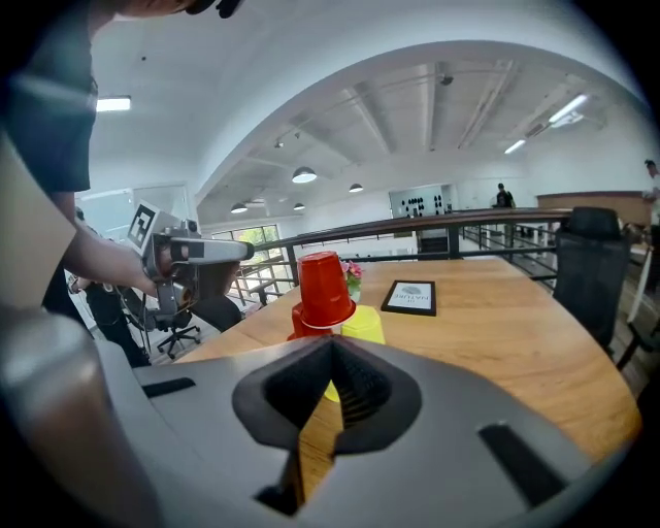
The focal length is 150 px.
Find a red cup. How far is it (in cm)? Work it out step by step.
Location: (328, 305)
Opposite edges: (324, 251), (329, 326)
Apparent size = √((329 - 324)² + (326 - 251)²) = 75 px
Physical size ≈ 8.5 cm
Distance from the camera = focal length × physical size / apparent size = 150 × 8.5 / 75 = 17.0 cm
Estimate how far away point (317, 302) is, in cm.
17.1
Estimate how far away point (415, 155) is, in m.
4.21
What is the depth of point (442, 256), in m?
0.80
